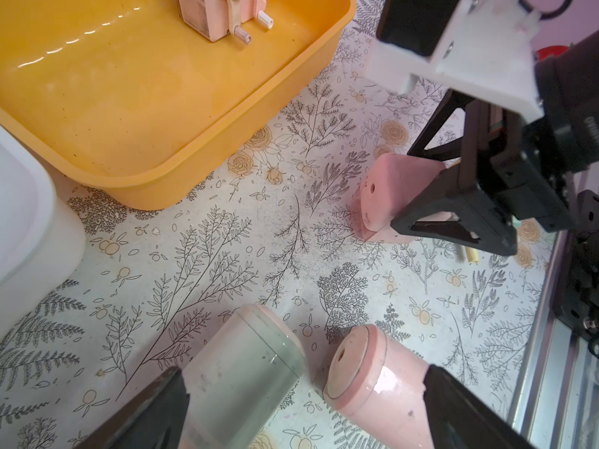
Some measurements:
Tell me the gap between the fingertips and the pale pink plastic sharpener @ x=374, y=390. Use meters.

0.063

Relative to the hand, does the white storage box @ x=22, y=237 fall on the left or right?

left

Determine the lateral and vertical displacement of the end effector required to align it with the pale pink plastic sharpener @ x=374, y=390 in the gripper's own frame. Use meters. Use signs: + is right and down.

[0.035, 0.046]

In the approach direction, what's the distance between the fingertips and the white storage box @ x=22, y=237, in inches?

2.8

